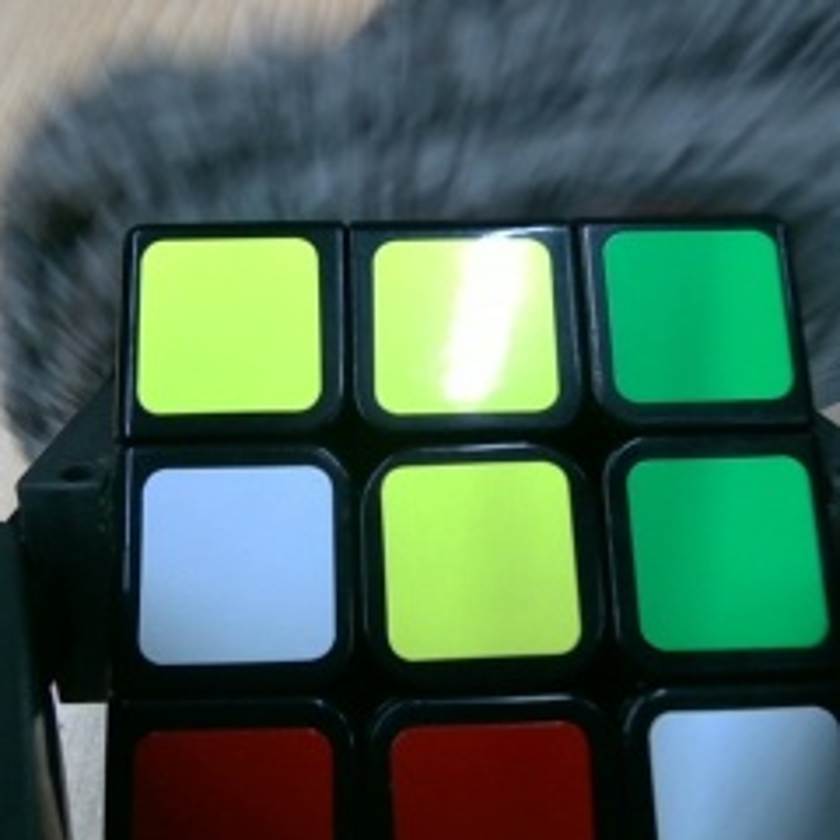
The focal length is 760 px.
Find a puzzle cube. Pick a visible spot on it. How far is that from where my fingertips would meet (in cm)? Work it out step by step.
Where the fingertips would meet: pixel (442, 433), depth ≈ 11.2 cm
Puzzle cube: pixel (474, 526), depth ≈ 7.4 cm
Ahead = object depth - fingertip depth = 7.4 - 11.2 = -3.8 cm
Right of the fingertips ≈ 0.0 cm
Down from the fingertips ≈ 0.8 cm
Straight-line distance = √(ahead² + right² + down²) = √((-3.8)² + 0.0² + 0.8²) = 3.9 cm
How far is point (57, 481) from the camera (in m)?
0.075
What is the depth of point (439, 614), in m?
0.073
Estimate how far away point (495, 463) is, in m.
0.076
